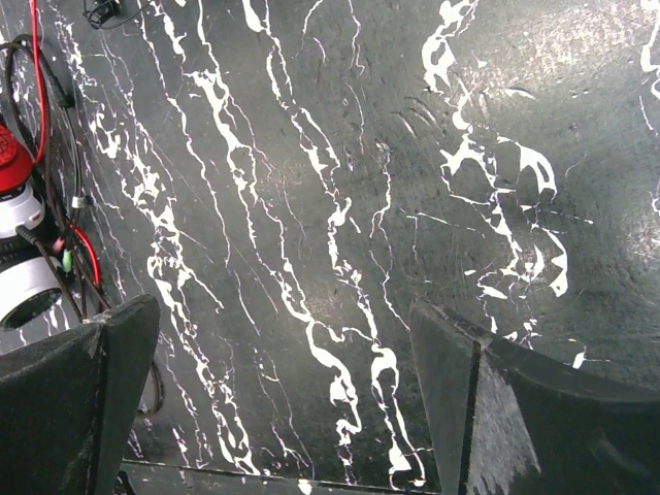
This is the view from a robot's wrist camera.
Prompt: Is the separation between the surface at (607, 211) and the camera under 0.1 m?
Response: No

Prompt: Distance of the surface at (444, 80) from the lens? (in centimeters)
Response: 23.6 cm

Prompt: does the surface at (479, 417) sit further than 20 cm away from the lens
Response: No

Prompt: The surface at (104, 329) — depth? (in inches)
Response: 4.1 in

